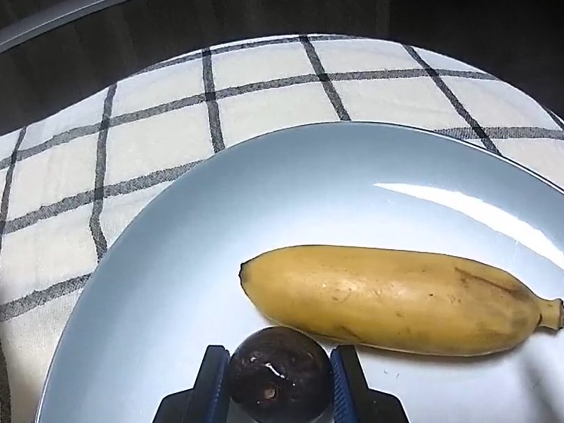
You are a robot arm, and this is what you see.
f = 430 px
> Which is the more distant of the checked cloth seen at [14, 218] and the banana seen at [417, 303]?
The checked cloth
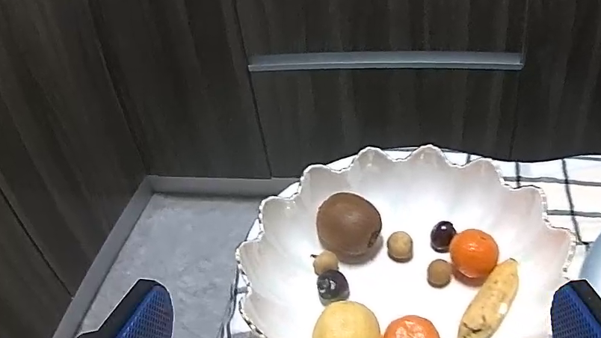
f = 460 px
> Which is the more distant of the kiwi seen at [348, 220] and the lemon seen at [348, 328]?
The kiwi
